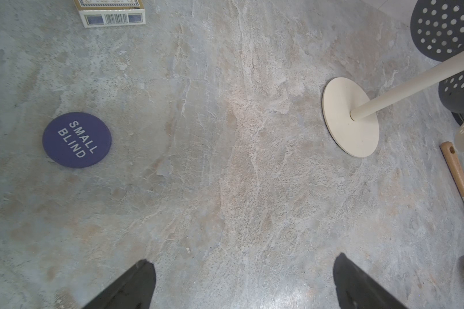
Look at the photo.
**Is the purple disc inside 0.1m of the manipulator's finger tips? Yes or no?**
No.

